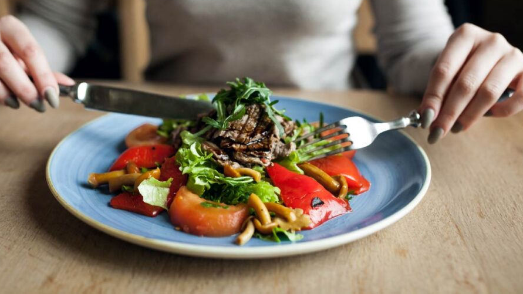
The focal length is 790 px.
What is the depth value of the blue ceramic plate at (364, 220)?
about 502 mm
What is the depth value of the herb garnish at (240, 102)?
about 587 mm
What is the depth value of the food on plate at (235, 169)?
about 544 mm
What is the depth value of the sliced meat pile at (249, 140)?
about 572 mm
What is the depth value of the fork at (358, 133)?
about 583 mm
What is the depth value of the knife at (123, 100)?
about 627 mm
